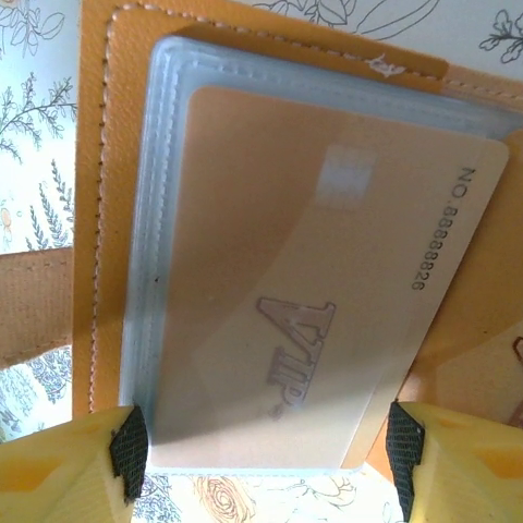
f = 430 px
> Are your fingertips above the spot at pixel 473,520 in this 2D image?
yes
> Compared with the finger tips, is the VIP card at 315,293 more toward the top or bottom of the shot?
top
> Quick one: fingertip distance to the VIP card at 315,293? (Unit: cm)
3.4 centimeters
